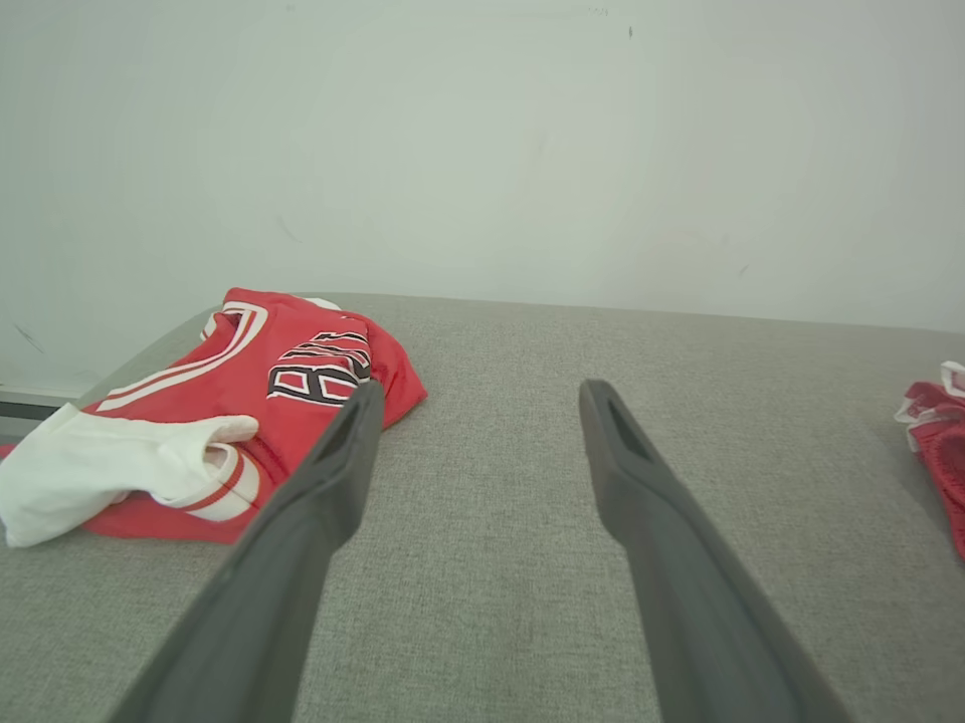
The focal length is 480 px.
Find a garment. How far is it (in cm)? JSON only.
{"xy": [164, 463], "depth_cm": 20.0}
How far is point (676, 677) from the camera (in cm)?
6.3
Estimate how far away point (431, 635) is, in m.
0.192
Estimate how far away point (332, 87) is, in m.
0.548
